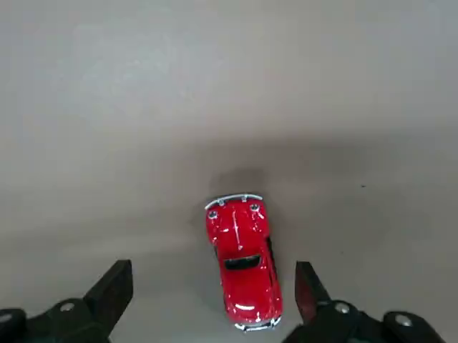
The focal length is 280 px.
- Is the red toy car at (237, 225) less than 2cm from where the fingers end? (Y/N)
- N
